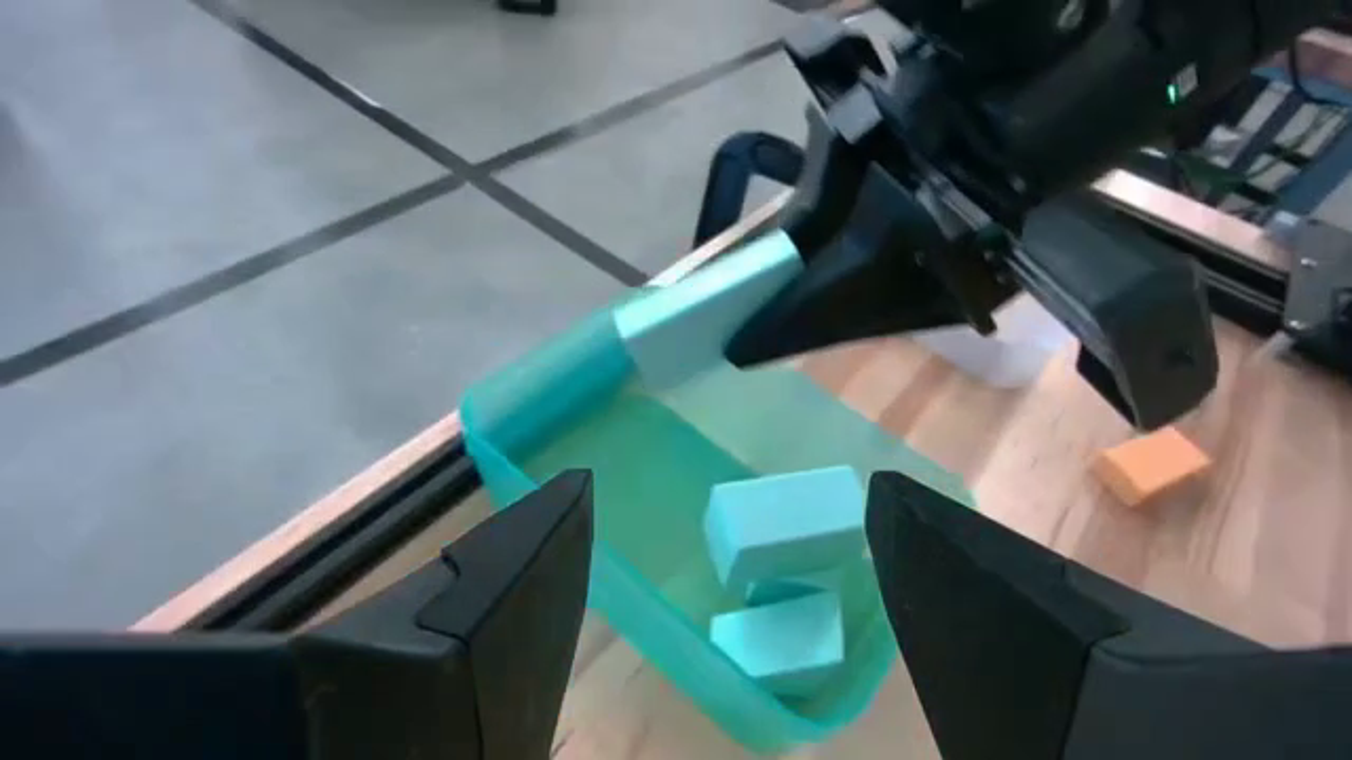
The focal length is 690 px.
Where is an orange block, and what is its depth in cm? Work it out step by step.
Location: (1152, 463)
Edge pixels: (1137, 437), (1164, 490)
Span in the image = sqrt((1164 - 1137)^2 + (490 - 437)^2) = 59 px
Actual span ≈ 3.1 cm
Depth = focal length * actual span / span in the image = 690 * 3.1 / 59 = 36.3 cm
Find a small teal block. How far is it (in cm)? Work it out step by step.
Location: (782, 640)
Edge pixels: (772, 605), (791, 696)
Span in the image = sqrt((791 - 772)^2 + (696 - 605)^2) = 93 px
Actual span ≈ 3.4 cm
Depth = focal length * actual span / span in the image = 690 * 3.4 / 93 = 25.2 cm
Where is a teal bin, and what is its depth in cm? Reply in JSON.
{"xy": [565, 412], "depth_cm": 33.6}
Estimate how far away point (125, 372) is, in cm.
133.7
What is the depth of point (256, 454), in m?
1.250
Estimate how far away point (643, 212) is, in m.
1.963
